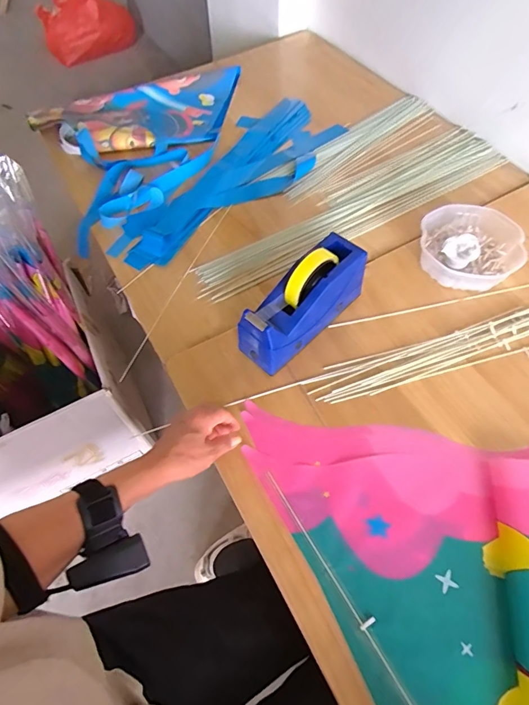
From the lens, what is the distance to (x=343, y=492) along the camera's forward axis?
49.7cm

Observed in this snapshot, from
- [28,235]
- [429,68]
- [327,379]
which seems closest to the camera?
[327,379]

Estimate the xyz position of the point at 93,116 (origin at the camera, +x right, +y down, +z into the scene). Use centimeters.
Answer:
(-38.5, -53.0, 92.9)

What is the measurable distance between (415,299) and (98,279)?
3.383 feet

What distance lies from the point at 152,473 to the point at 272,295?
0.897ft

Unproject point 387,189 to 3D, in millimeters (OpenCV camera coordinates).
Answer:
(238, -316, 800)

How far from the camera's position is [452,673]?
16.03 inches

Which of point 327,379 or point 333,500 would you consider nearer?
point 333,500

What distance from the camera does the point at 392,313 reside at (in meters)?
0.635

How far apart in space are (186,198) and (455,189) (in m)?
0.517

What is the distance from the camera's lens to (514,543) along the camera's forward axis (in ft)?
1.457

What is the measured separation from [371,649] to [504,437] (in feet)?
0.985

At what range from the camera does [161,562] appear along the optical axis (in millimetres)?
968

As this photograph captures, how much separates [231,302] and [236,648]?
1.490 ft

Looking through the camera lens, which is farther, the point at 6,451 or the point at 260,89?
the point at 260,89

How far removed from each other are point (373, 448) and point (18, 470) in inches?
24.52

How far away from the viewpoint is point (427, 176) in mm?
816

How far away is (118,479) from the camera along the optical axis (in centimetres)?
40.6

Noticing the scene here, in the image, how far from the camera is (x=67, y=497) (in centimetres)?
37.9

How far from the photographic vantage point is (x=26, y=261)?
750 millimetres

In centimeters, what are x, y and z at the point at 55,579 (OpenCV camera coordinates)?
(-19.0, 20.7, 37.7)

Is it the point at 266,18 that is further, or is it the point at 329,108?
the point at 266,18

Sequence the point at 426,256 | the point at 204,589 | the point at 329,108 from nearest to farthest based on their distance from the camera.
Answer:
the point at 204,589, the point at 426,256, the point at 329,108
